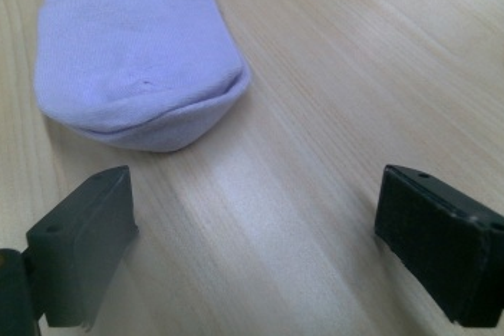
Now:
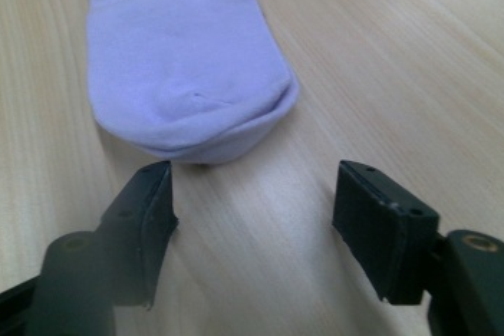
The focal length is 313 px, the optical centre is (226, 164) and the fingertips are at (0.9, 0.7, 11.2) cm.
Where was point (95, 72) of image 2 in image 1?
[45, 64]
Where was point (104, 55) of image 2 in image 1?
[54, 46]
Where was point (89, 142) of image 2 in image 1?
[36, 136]
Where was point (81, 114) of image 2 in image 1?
[29, 108]
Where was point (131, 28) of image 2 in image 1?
[85, 22]
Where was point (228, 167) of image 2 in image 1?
[180, 156]
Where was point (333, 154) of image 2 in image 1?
[288, 142]
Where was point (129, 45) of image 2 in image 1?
[83, 38]
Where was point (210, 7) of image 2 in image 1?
[167, 4]
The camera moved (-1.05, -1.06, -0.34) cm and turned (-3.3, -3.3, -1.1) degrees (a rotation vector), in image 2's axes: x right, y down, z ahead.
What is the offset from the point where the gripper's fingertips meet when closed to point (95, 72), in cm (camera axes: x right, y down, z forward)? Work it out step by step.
Same point in image 1: (45, 64)
Lens distortion: small
With the camera's turn undone = (45, 64) rotated by (3.3, 3.3, 1.1) degrees = (67, 44)
Disparity in x = 67 - 95 = -28 px
Pixels from centre = 67 - 226 = -159 px
Depth = (focal length * move right - pixels from centre * move ahead) / disparity = (313 * (-1.05) - (-159) * (-0.34)) / (-28) = (-328.65 - 54.06) / (-28) = -382.71 / (-28) = 13.7 cm
Right of the camera = (x - centre x) * depth / focal length = (95 - 226) * 13.7 / 313 = -5.7 cm
Down from the camera = (y - centre y) * depth / focal length = (72 - 164) * 13.7 / 313 = -4.0 cm
From the fingertips = (right, down, depth) - fingertips = (-5.7, -4.0, 13.7) - (0.9, 0.7, 11.2) = (-6.6, -4.7, 2.5) cm
Between the fingers? no
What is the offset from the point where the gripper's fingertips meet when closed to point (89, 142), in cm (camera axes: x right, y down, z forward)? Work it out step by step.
Same point in image 1: (36, 136)
Lens distortion: small
With the camera's turn undone = (36, 136) rotated by (3.3, 3.3, 1.1) degrees = (59, 116)
Disparity in x = 59 - 89 = -30 px
Pixels from centre = 59 - 226 = -167 px
Depth = (focal length * move right - pixels from centre * move ahead) / disparity = (313 * (-1.05) - (-167) * (-0.34)) / (-30) = (-328.65 - 56.78) / (-30) = -385.43 / (-30) = 12.8 cm
Right of the camera = (x - centre x) * depth / focal length = (89 - 226) * 12.8 / 313 = -5.6 cm
Down from the camera = (y - centre y) * depth / focal length = (142 - 164) * 12.8 / 313 = -0.9 cm
From the fingertips = (right, down, depth) - fingertips = (-5.6, -0.9, 12.8) - (0.9, 0.7, 11.2) = (-6.5, -1.6, 1.6) cm
Between the fingers? no
